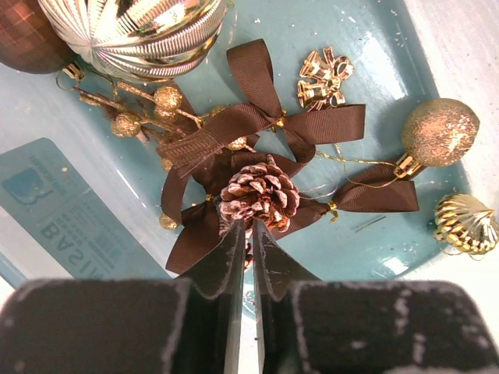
When laying out callouts, which side of the gold glitter ball located at (440, 128), left or right, is nearer the gripper? left
If the brushed gold ball located at (167, 95) were nudged slightly to the left in the image, would the gap between it and the gold glitter ball located at (440, 128) in the photo shrink? no
If a crop mistakenly cut the brushed gold ball located at (167, 95) out of the photo, which half was removed, left or right? left
